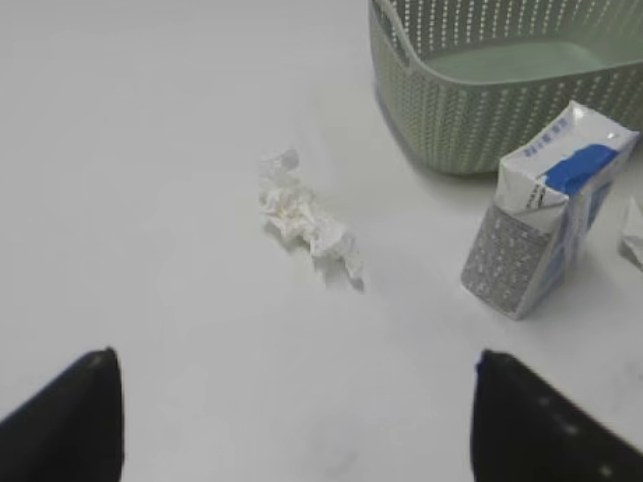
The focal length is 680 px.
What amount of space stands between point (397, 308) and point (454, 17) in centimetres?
26.3

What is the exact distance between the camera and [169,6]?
59.1cm

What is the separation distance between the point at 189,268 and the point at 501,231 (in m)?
0.185

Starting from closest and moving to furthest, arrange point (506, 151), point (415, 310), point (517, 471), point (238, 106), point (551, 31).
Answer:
point (517, 471)
point (415, 310)
point (506, 151)
point (238, 106)
point (551, 31)

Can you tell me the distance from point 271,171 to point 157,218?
84 millimetres

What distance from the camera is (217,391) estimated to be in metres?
0.371

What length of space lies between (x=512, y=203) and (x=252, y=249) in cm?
16.5

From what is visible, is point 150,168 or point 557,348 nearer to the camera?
point 557,348

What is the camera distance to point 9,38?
0.556 metres

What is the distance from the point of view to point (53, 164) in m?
0.470

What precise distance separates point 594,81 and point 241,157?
229 millimetres

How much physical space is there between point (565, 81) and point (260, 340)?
8.98 inches

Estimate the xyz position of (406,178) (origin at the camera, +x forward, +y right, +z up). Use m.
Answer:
(0.472, 0.058, 0.043)

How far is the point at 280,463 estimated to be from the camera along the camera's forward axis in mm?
349

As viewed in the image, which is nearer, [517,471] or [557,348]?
[517,471]

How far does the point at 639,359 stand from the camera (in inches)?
15.46

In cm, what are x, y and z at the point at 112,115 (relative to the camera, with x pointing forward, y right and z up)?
(50.3, -15.6, 9.4)

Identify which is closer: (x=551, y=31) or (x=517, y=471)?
(x=517, y=471)

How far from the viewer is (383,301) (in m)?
0.410

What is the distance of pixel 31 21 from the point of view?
572 mm

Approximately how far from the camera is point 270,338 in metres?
0.392

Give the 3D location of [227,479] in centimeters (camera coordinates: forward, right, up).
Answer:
(34.3, -4.7, -11.8)

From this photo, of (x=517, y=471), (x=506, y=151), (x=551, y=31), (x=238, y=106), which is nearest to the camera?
(x=517, y=471)
